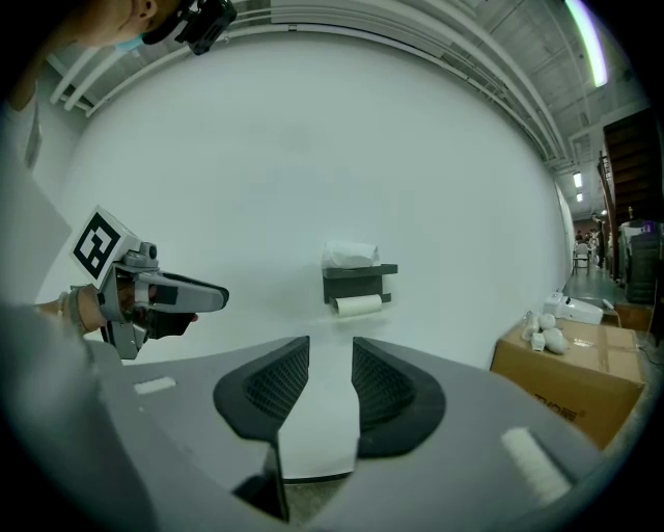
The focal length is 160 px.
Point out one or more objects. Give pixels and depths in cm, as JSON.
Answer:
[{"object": "toilet paper roll", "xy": [359, 306], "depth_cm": 33.2}, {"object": "wall holder", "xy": [357, 275], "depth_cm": 33.3}]

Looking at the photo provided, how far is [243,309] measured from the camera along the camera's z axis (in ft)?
1.120

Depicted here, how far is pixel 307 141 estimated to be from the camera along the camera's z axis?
0.380 meters

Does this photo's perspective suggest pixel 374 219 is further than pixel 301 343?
Yes

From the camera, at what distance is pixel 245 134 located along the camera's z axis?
0.354 m

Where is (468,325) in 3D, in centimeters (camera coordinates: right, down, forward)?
(47.8, 22.0, 42.7)

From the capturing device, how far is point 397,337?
391 mm

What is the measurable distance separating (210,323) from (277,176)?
1.373 feet

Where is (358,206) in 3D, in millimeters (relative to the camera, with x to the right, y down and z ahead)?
(68, -148, 392)

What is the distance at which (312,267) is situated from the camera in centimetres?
37.0

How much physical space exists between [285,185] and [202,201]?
0.763 ft

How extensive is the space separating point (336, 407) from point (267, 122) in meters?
0.879

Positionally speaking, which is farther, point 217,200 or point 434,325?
point 434,325

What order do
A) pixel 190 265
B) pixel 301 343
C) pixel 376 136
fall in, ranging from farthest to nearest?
pixel 376 136 → pixel 190 265 → pixel 301 343

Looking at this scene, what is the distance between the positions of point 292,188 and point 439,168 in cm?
49.7

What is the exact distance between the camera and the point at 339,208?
385 mm

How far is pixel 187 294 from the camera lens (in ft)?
0.407

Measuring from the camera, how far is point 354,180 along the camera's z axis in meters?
0.394
